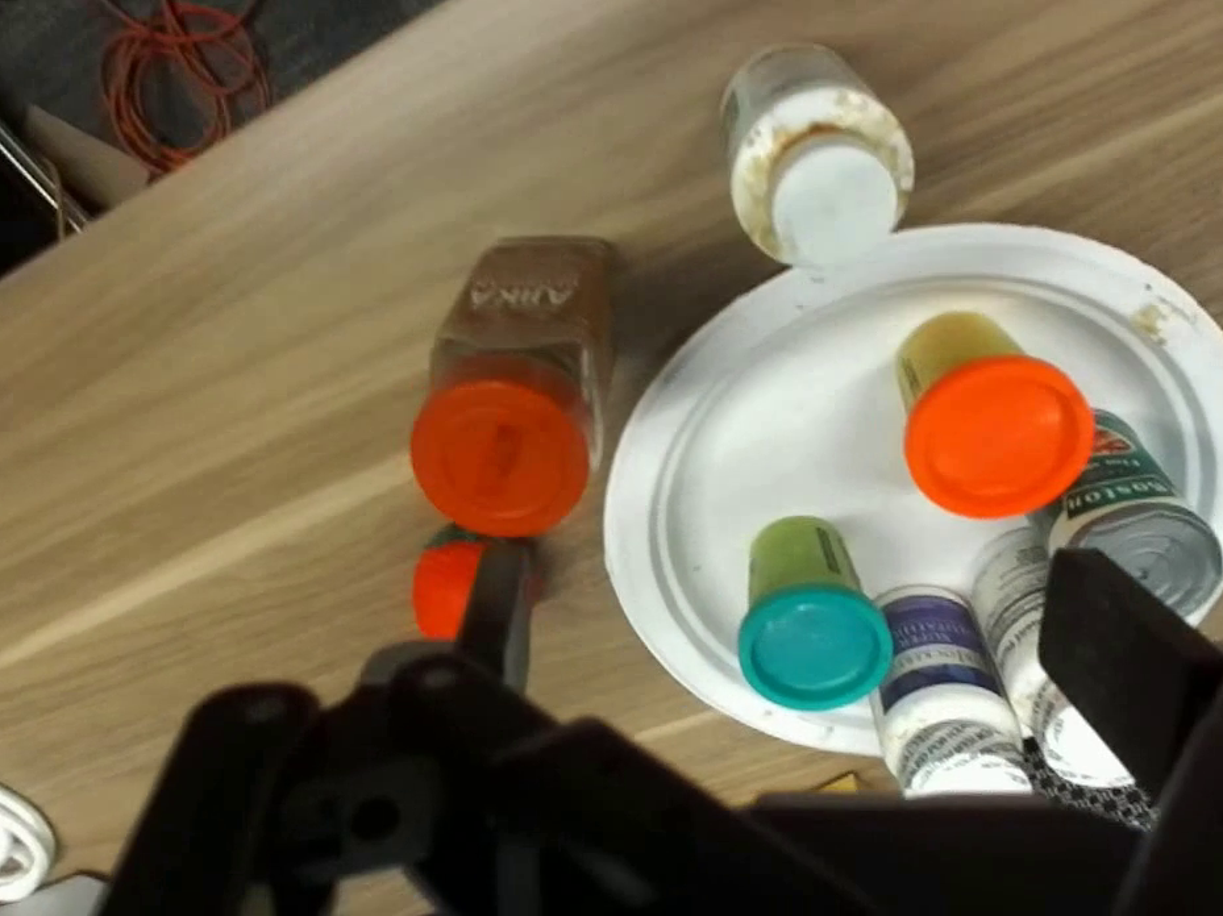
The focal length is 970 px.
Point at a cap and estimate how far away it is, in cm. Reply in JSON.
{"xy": [1003, 417], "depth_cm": 27.4}
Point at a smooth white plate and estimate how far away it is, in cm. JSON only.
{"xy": [764, 427], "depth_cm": 33.9}
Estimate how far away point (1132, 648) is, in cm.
13.3
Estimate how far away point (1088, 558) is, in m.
0.149
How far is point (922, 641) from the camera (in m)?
0.338
